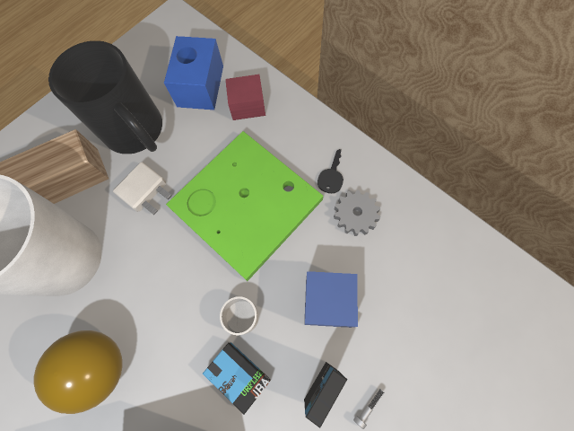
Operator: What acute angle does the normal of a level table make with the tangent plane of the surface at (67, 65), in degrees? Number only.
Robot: 0
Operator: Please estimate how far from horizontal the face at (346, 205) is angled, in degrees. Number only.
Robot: 0
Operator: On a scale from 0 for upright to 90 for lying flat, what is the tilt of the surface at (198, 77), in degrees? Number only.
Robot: 90
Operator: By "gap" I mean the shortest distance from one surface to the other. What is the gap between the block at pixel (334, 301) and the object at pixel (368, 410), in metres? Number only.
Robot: 0.06
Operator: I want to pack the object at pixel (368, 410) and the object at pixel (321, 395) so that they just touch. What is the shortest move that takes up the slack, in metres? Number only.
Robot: 0.03
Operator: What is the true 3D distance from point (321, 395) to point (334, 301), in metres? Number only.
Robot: 0.08
